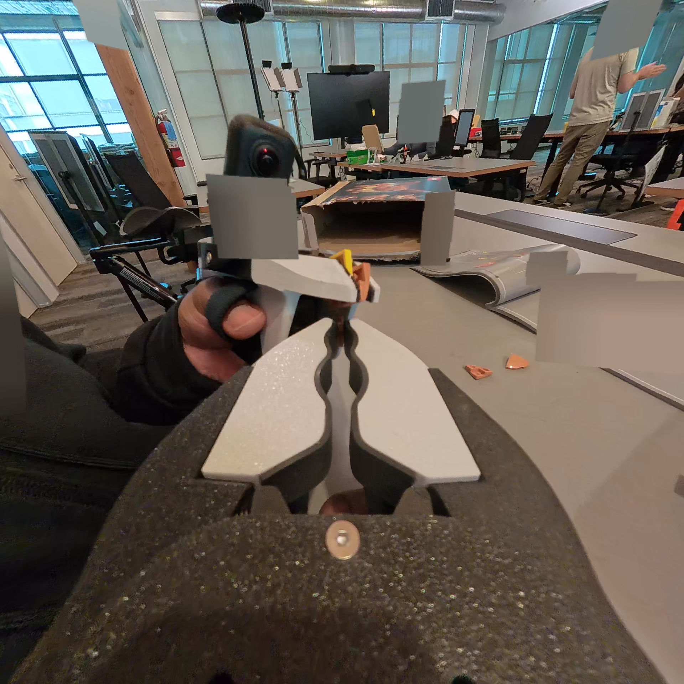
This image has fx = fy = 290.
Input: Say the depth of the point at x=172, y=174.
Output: 243.9 cm
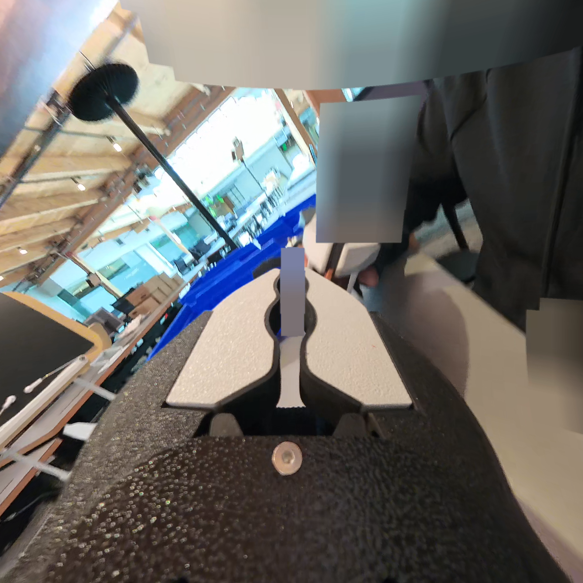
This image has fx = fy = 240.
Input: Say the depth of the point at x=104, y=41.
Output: 281.7 cm
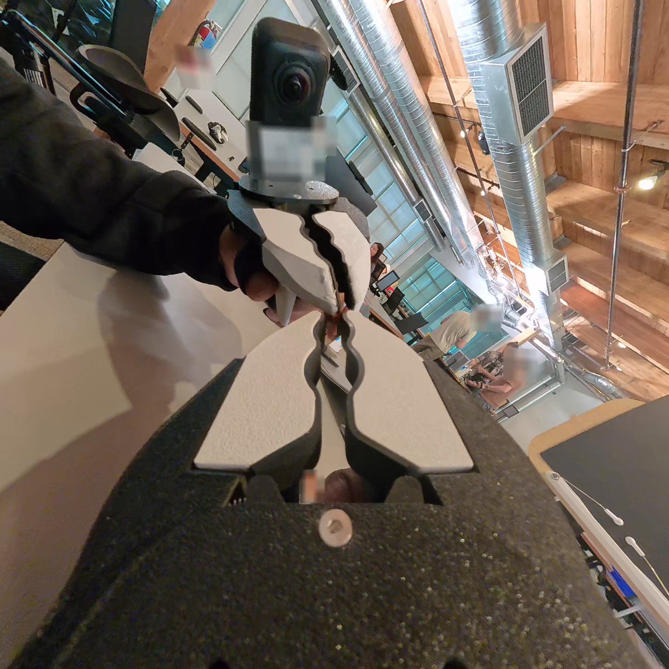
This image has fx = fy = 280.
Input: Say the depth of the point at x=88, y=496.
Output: 13.7 cm
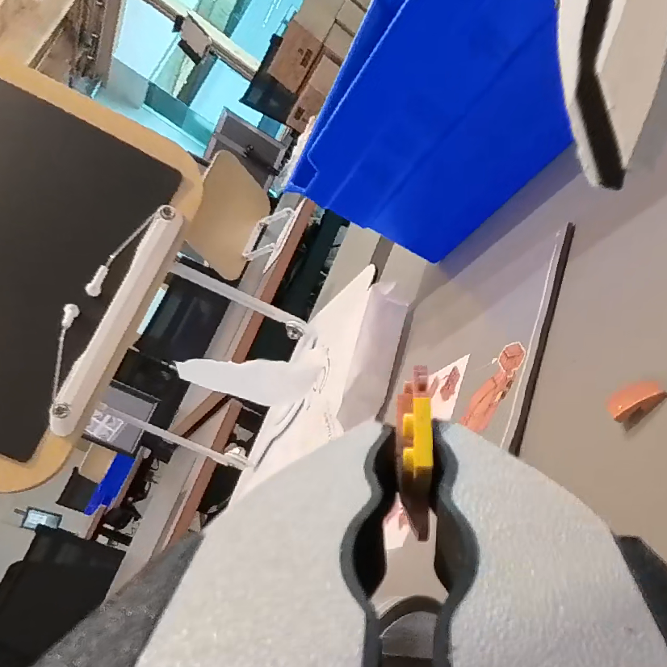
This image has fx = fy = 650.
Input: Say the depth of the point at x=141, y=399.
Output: 248.0 cm
